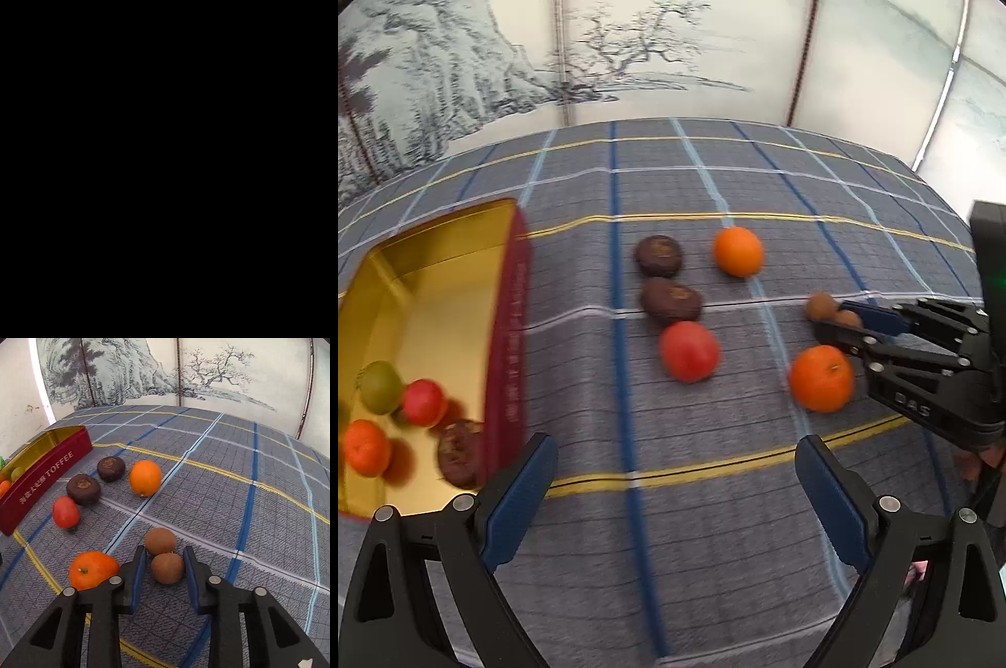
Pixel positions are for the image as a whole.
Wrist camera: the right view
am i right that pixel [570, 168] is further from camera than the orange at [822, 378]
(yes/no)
Yes
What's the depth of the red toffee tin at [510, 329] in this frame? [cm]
16.9cm
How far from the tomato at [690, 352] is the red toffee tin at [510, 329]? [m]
0.106m
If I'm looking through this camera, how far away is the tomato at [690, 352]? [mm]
167mm
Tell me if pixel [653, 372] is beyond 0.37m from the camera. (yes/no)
No
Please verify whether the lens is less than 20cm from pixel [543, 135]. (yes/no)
No
